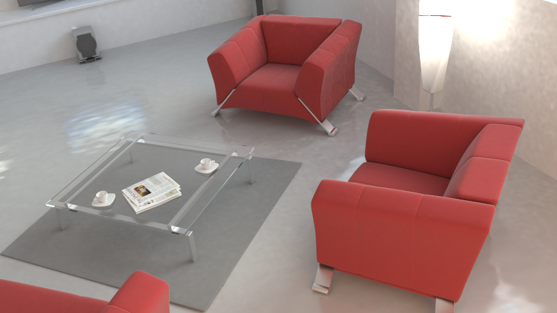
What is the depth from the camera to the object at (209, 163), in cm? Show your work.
Edges: (212, 160), (201, 173)
True size across the view ≈ 12.5 cm
Size in the image = √((212 - 201)² + (173 - 160)²) = 17 px
Focal length ≈ 570 px
Distance from the camera = focal length × true size / size in the image = 570 × 12.5 / 17 = 419.1 cm
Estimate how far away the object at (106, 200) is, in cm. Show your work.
Edges: (93, 198), (115, 198)
True size across the view ≈ 15.1 cm
Size in the image = 115 - 93 = 22 px
Distance from the camera = focal length × true size / size in the image = 570 × 15.1 / 22 = 391.2 cm
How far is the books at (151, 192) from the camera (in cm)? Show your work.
Edges: (128, 202), (176, 181)
True size across the view ≈ 36.3 cm
Size in the image = √((176 - 128)² + (202 - 181)²) = 52 px
Distance from the camera = focal length × true size / size in the image = 570 × 36.3 / 52 = 397.9 cm
